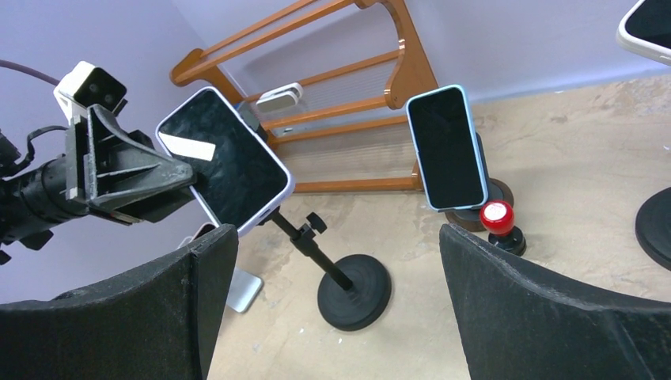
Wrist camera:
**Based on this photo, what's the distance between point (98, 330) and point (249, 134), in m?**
0.257 meters

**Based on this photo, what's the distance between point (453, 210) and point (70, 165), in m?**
0.407 meters

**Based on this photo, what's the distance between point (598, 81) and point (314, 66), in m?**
0.509 meters

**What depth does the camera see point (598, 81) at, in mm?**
528 millimeters

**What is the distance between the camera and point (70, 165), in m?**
0.291 meters

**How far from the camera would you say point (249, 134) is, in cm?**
30.6 centimeters

